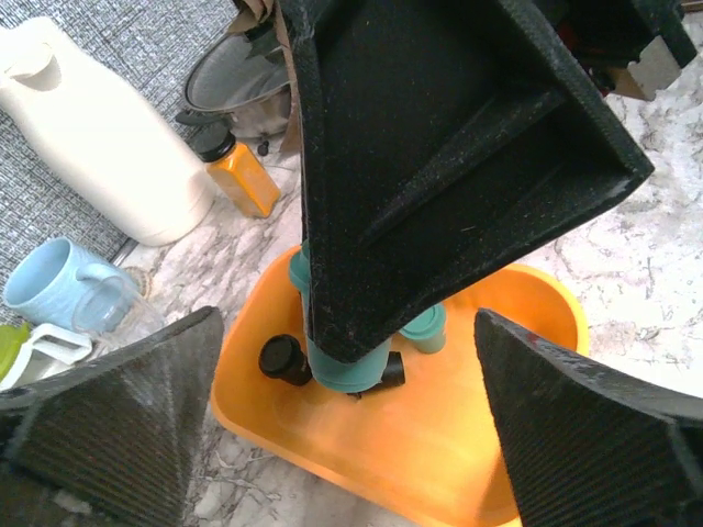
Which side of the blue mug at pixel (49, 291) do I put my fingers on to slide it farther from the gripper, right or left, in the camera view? right
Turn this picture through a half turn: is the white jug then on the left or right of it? right
